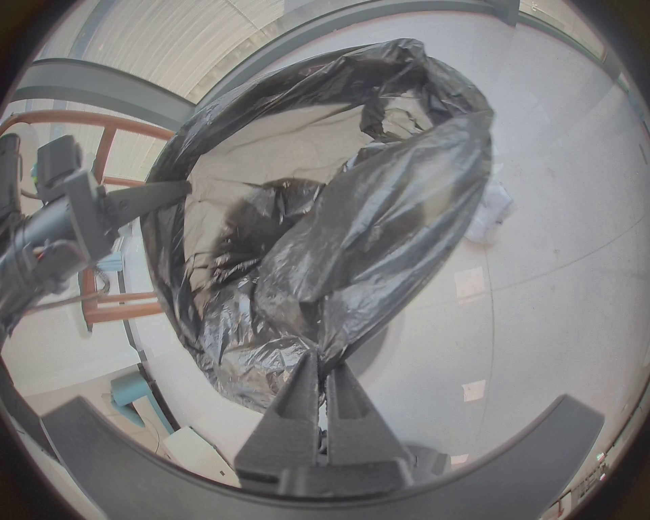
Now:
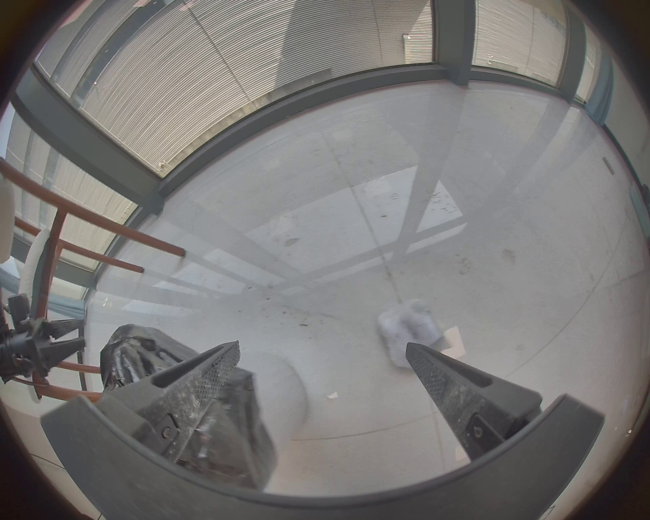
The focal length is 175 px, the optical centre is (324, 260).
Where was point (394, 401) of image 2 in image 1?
[460, 274]
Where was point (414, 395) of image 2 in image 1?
[477, 270]
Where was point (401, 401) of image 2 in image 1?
[466, 274]
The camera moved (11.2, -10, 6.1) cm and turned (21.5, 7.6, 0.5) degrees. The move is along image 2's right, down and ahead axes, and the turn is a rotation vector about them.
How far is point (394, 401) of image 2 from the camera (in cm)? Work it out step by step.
In image 1: (460, 274)
Lens distortion: too large to triangulate
Estimated depth ≈ 23.1 cm
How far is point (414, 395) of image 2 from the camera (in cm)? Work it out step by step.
In image 1: (477, 270)
Lens distortion: too large to triangulate
Estimated depth ≈ 22.5 cm
